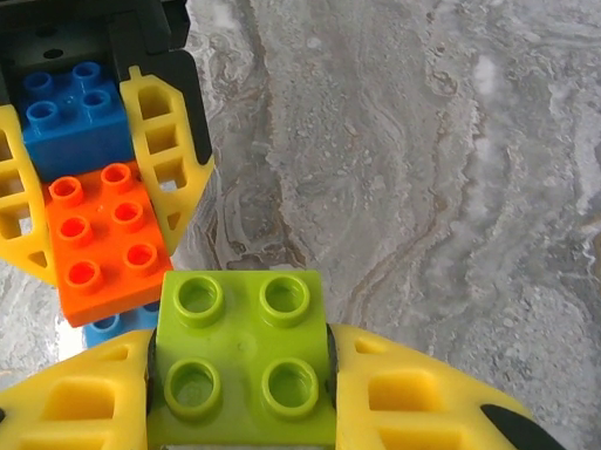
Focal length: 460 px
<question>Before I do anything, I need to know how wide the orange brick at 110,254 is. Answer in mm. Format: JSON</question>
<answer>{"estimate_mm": 31}</answer>
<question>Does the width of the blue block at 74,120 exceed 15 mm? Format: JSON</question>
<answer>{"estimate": true}</answer>
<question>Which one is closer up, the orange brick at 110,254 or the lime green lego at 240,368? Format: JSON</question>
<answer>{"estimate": "lime green lego"}</answer>
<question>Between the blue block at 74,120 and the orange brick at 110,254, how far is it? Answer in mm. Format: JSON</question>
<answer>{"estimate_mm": 44}</answer>
